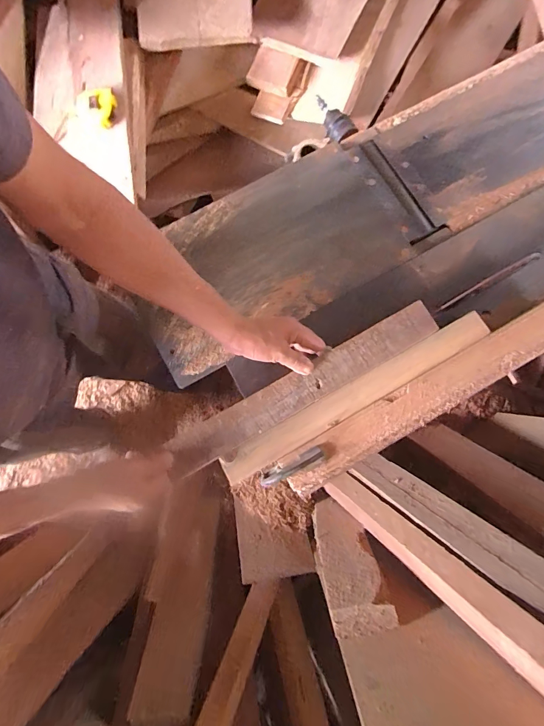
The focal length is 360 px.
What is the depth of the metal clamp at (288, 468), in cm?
51.3
